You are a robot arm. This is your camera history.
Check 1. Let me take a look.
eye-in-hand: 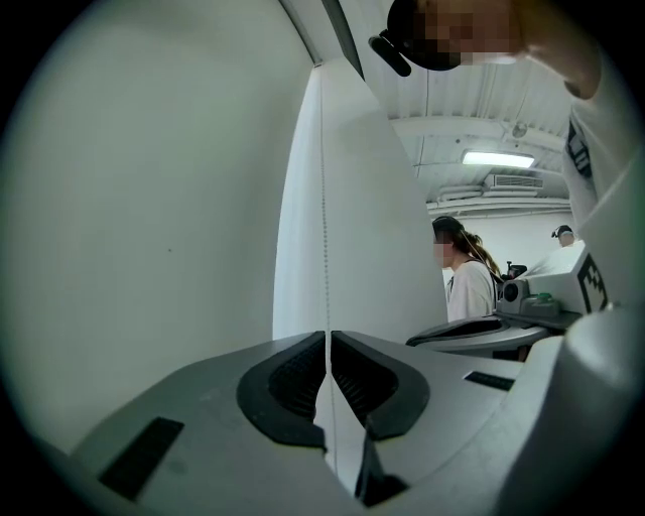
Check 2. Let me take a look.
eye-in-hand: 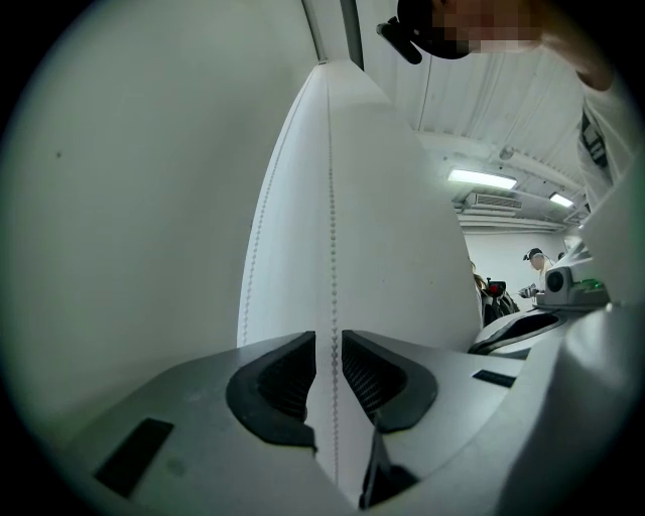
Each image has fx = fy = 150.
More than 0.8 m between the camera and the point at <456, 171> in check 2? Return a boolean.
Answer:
True
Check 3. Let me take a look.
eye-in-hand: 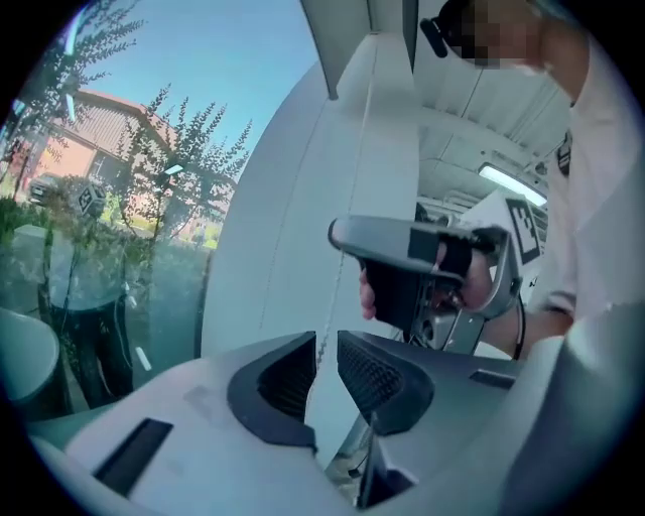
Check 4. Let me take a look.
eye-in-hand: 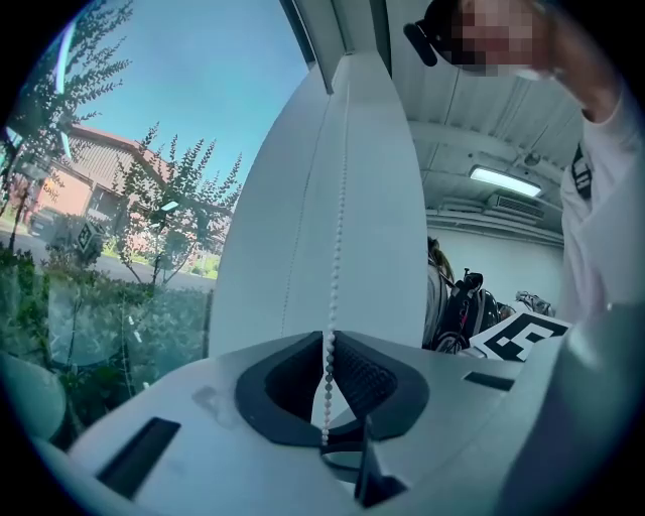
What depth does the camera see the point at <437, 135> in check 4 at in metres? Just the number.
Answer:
1.03
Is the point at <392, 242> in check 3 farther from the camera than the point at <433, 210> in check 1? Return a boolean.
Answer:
False
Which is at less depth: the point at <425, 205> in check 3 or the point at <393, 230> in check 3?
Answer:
point at <393, 230> in check 3
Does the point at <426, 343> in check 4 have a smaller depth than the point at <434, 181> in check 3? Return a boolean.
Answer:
True
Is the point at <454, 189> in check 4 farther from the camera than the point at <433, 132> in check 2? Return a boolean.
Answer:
True
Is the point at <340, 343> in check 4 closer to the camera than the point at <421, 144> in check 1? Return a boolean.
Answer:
True
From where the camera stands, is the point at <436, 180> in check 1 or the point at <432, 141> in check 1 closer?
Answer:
point at <432, 141> in check 1
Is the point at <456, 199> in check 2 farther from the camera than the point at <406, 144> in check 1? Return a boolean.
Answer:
True
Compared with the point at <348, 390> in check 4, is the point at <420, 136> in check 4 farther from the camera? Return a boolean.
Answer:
True
